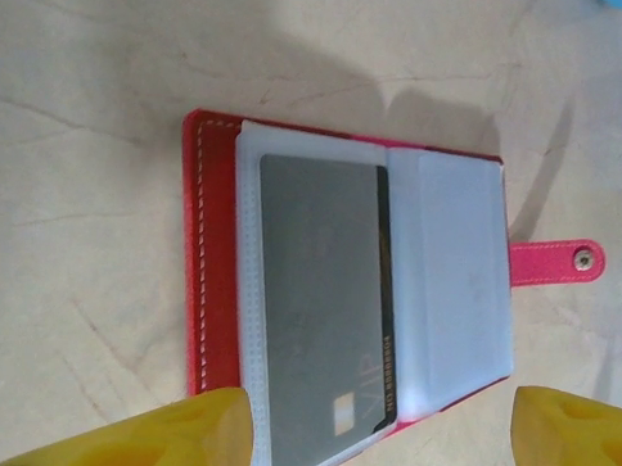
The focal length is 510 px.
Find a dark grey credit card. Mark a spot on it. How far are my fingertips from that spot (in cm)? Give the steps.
Where the fingertips would meet: at (381, 414), depth ≈ 9.3 cm
Dark grey credit card: at (325, 209), depth ≈ 14.5 cm
Ahead = object depth - fingertip depth = 14.5 - 9.3 = 5.2 cm
Right of the fingertips ≈ -1.5 cm
Down from the fingertips ≈ -3.9 cm
Total distance = sqrt(ahead^2 + right^2 + down^2) = sqrt(5.2^2 + (-1.5)^2 + (-3.9)^2) = 6.7 cm
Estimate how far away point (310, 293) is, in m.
0.14
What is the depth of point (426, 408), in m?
0.18
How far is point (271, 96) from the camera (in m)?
0.15
